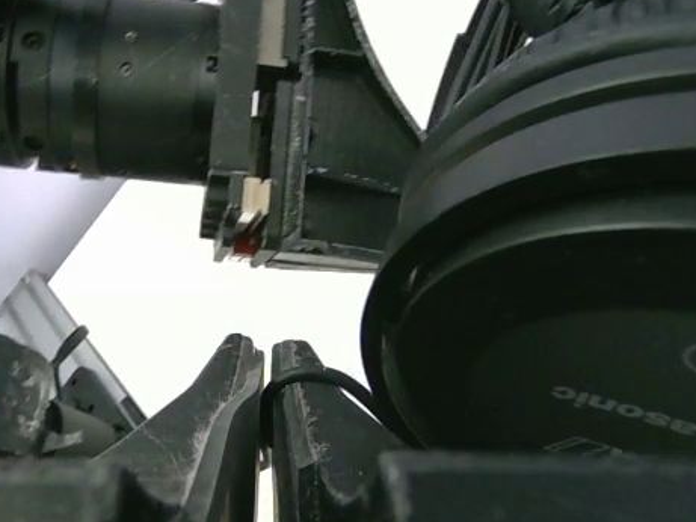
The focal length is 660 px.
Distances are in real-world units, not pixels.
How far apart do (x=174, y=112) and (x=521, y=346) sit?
0.387 ft

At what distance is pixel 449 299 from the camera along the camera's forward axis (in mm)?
106

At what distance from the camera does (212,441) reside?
84 millimetres

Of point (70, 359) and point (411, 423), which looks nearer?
point (411, 423)

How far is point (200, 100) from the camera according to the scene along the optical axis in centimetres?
18.0

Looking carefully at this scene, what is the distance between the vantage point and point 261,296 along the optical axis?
0.461m

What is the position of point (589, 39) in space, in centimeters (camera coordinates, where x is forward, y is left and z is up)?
(10.2, -3.6, 3.3)

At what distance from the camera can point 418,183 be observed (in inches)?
4.58

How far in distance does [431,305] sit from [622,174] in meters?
0.035

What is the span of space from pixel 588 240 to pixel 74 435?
39.2cm

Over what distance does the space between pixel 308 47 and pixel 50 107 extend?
0.074 metres

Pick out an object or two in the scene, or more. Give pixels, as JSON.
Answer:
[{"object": "thin black cable", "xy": [308, 377]}, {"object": "black ear cup", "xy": [686, 362]}]

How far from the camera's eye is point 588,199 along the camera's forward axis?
0.300 ft

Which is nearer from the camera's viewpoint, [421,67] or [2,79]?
[2,79]

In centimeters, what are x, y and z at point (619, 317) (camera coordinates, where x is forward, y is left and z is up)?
(9.7, -3.8, -0.8)

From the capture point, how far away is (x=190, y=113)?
18.0 cm

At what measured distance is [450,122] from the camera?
118mm

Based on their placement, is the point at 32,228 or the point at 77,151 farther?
the point at 32,228
